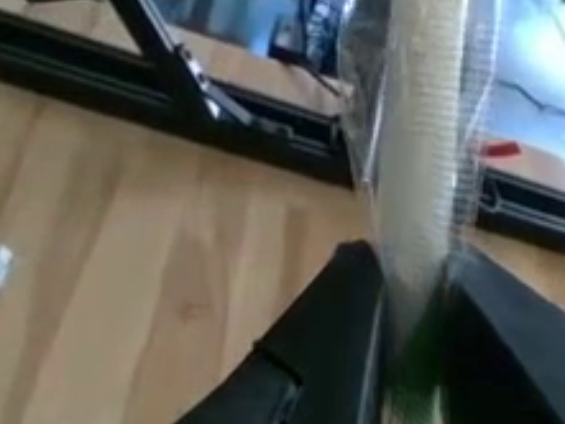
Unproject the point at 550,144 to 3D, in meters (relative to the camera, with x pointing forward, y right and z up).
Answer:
(2.931, 0.969, 0.244)

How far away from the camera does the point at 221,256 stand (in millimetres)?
534

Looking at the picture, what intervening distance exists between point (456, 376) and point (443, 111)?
0.102 ft

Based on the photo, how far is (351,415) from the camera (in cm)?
6.5

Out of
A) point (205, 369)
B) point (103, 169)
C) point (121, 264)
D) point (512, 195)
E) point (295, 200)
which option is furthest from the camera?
point (512, 195)

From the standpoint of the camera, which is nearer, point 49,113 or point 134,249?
point 134,249

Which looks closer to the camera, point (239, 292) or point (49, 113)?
point (239, 292)

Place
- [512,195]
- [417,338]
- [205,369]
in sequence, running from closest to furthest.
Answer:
[417,338], [205,369], [512,195]

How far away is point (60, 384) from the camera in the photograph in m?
0.419

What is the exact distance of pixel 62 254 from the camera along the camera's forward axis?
492 mm

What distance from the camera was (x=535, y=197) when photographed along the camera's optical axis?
699 millimetres

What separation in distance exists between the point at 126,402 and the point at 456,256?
0.349 metres

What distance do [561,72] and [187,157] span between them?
132.57 inches

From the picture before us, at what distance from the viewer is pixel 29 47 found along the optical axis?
642 millimetres

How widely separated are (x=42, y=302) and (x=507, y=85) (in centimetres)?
306.7

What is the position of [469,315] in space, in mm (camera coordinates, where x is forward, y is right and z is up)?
(85, 19, -10)

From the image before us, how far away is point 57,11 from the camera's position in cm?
71.6

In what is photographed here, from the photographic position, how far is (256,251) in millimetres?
551

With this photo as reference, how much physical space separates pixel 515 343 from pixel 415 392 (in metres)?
0.023

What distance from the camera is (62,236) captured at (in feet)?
1.654

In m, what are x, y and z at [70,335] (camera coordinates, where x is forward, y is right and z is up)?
(0.444, -0.108, -0.063)

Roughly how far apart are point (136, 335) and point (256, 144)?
220mm

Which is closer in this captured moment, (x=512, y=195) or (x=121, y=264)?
(x=121, y=264)
